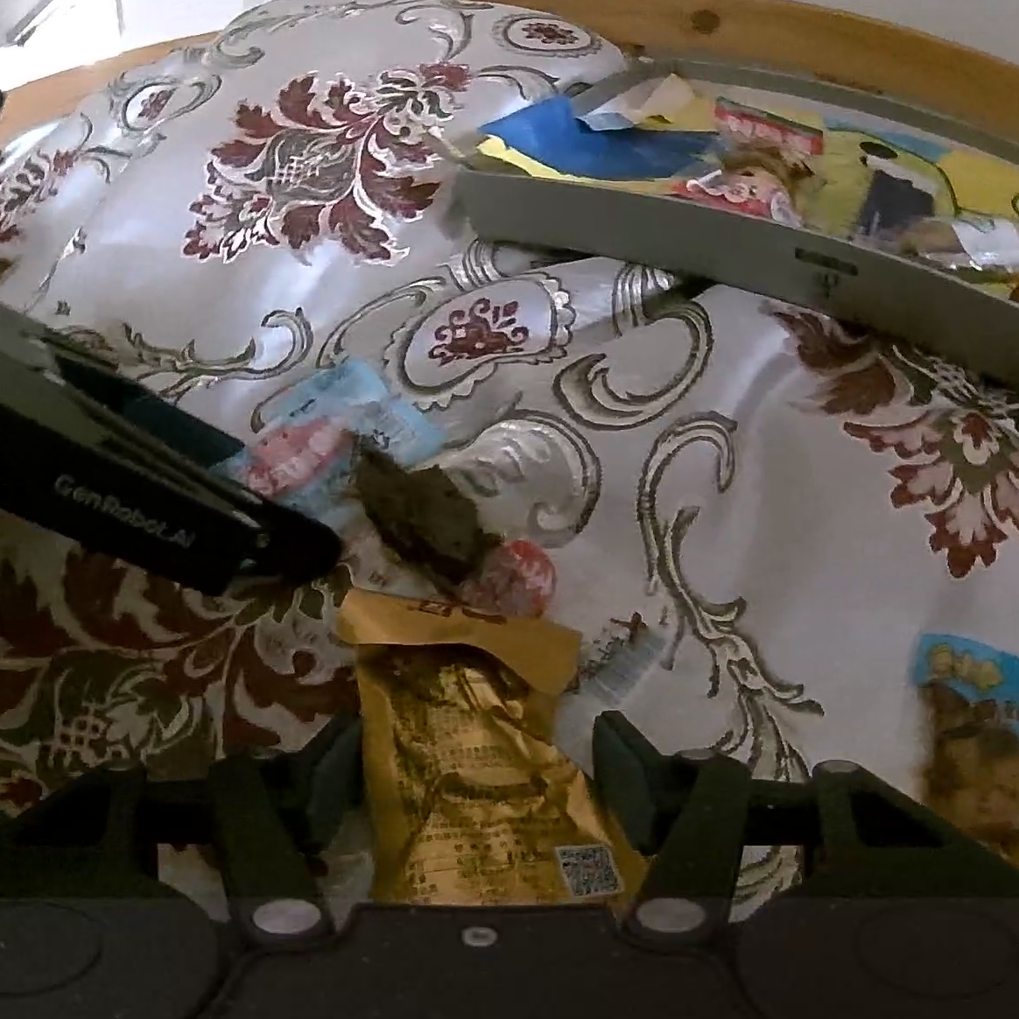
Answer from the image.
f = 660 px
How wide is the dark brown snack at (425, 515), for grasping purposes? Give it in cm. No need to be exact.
Close to 3 cm.
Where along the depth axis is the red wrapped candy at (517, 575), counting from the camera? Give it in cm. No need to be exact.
About 19 cm.
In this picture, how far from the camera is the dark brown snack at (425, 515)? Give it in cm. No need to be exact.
The camera is 20 cm from the dark brown snack at (425, 515).
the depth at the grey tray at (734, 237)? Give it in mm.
The depth is 204 mm.
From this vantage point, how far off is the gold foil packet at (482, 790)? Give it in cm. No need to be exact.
I'd estimate 12 cm.
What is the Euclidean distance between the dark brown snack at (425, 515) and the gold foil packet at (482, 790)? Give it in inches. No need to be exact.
Close to 4 in.
